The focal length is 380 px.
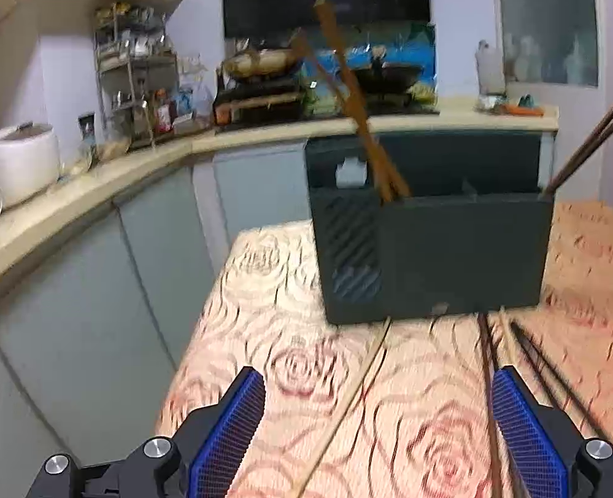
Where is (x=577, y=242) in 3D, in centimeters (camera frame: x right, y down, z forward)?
(37.1, -1.6, 42.6)

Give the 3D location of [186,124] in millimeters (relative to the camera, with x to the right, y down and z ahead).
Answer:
(-485, -485, 1387)

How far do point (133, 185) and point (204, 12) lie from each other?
1.111 m

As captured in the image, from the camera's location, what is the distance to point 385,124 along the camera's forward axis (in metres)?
1.092

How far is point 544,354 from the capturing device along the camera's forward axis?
0.255 meters

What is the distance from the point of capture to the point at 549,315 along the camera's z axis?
30.0 cm

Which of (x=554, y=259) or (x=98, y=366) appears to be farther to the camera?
(x=98, y=366)

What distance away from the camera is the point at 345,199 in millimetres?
290

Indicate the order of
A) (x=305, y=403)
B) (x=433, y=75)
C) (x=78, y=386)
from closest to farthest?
(x=305, y=403) → (x=78, y=386) → (x=433, y=75)

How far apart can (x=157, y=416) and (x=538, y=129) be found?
4.560 ft

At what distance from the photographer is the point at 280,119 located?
1273 mm

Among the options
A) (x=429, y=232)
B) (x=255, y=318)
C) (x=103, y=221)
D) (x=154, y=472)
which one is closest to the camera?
(x=154, y=472)

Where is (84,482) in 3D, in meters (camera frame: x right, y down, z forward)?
(-0.058, 0.054, 0.068)

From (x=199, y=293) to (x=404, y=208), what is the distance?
1037 mm

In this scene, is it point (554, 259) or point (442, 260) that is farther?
point (554, 259)

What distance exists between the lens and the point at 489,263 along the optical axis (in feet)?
0.985

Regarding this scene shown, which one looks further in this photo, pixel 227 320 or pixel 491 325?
pixel 227 320

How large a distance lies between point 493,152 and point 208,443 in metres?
0.319

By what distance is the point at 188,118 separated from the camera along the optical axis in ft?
4.519

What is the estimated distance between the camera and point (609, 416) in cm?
18.1

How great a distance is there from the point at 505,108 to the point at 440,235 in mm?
1089

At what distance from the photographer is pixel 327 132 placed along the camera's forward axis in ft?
3.673

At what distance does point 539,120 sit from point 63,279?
4.378ft
